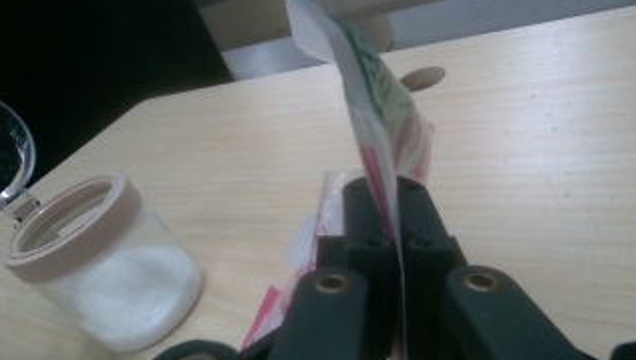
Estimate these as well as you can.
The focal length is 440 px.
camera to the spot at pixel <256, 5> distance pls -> Estimated at 187.4cm.
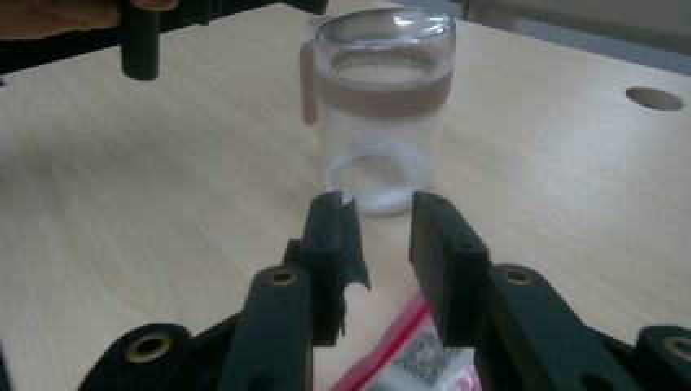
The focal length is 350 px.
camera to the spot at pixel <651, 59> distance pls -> Estimated at 155.9cm.
